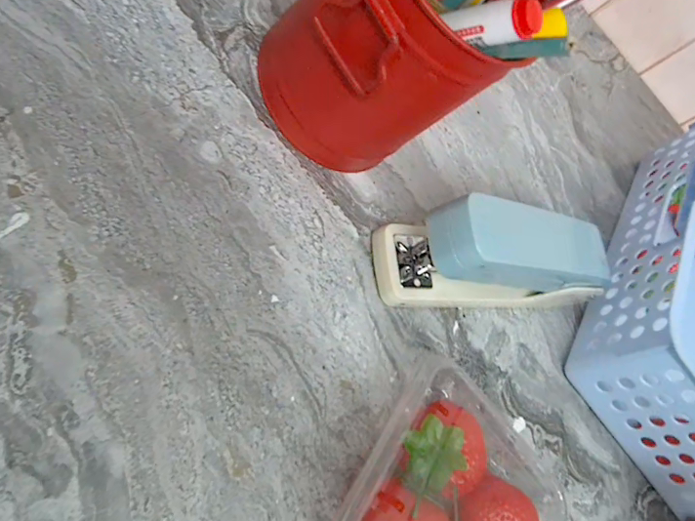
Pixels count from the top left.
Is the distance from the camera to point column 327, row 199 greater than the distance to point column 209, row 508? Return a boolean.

true

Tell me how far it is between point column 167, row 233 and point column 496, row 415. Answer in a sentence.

I get 183 millimeters.

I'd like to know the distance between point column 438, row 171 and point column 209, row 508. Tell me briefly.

Roughly 211 millimeters.

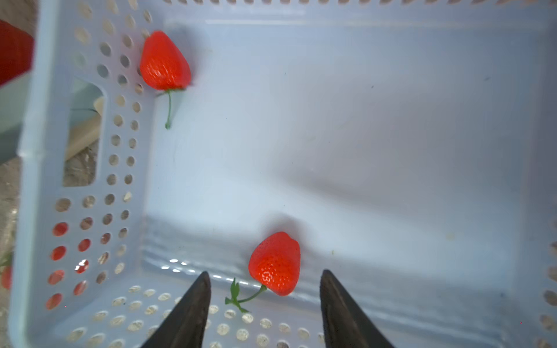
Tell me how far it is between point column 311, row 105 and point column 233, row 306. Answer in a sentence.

I get 180 millimeters.

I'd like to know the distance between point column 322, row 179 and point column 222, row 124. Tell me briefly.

Roughly 102 millimeters.

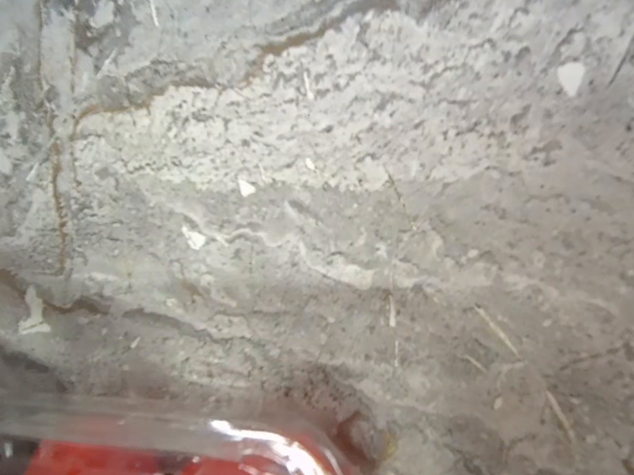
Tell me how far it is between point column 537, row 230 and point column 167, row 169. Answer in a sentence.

I get 95 millimeters.

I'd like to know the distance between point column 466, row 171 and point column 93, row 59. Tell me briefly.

Roughly 107 millimeters.

